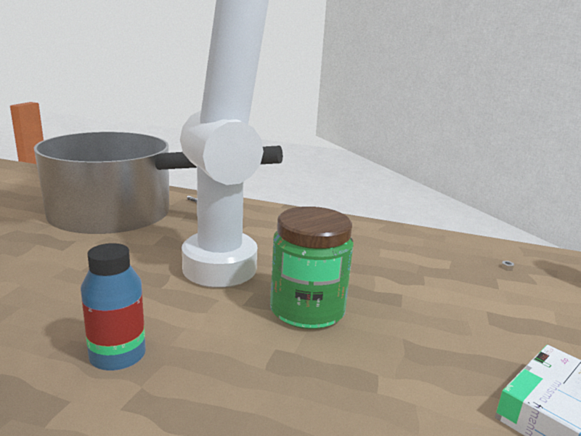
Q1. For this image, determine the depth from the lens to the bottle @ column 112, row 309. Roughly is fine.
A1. Around 36 cm

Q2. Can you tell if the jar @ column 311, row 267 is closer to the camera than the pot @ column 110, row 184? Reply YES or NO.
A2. YES

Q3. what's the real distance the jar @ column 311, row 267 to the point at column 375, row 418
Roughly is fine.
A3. Around 13 cm

